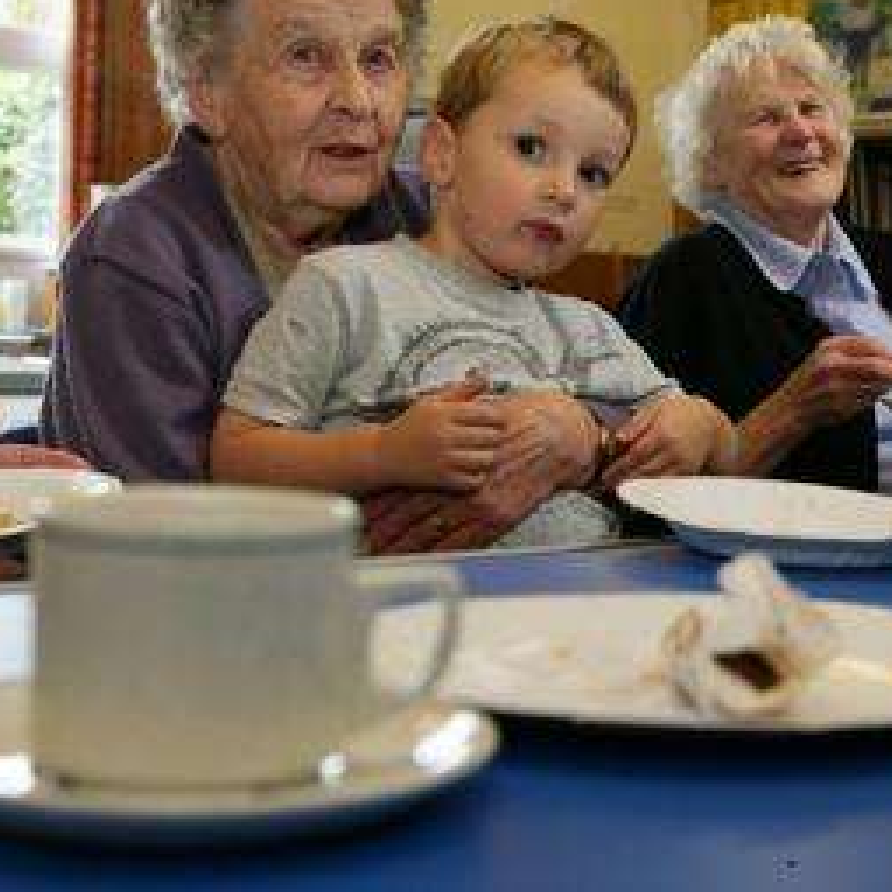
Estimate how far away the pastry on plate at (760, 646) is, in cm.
62.8
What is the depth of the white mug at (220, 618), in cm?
50.3
